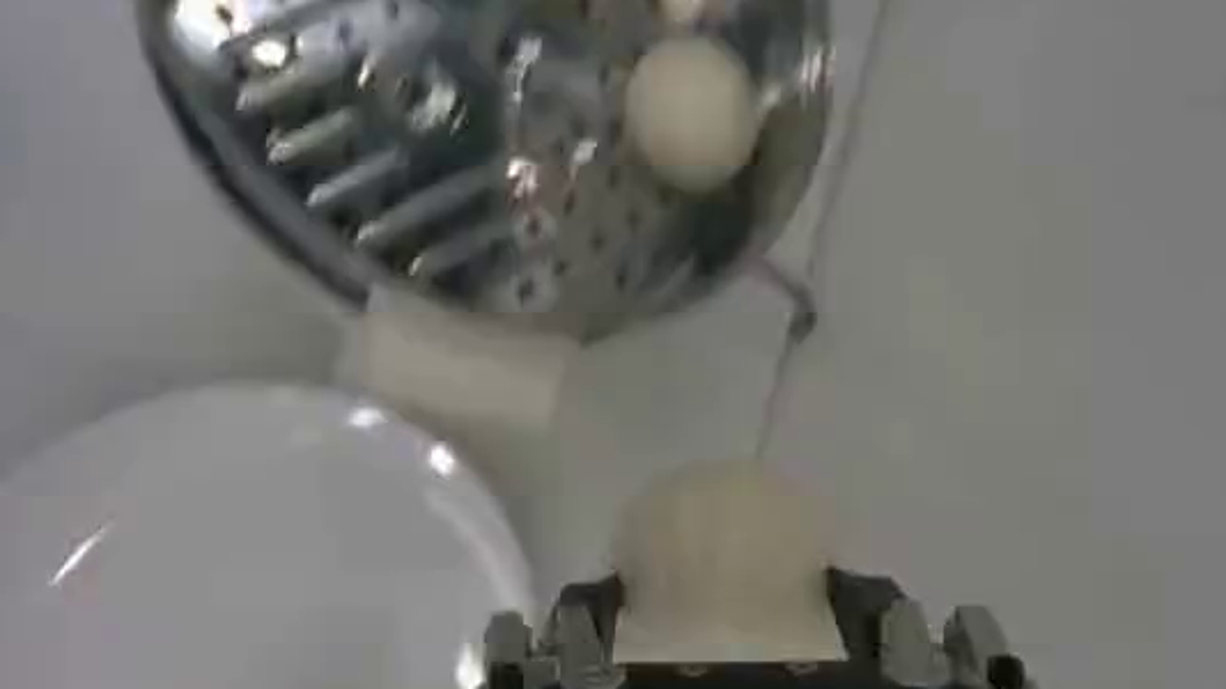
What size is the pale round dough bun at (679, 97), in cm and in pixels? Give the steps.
Real size ≈ 7.4 cm
Edges: (642, 60), (744, 162)
Size in the image = sqrt((744 - 642)^2 + (162 - 60)^2) = 144 px
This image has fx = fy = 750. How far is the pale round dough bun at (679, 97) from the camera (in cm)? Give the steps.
Depth = focal length * real size / size in the image = 750 * 7.4 / 144 = 38.5 cm
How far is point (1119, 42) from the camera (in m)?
0.69
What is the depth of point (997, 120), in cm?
65.5
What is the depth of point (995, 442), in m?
0.63
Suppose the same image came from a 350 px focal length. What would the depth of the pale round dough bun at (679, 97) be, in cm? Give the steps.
Depth = focal length * real size / size in the image = 350 * 7.4 / 144 = 18.0 cm
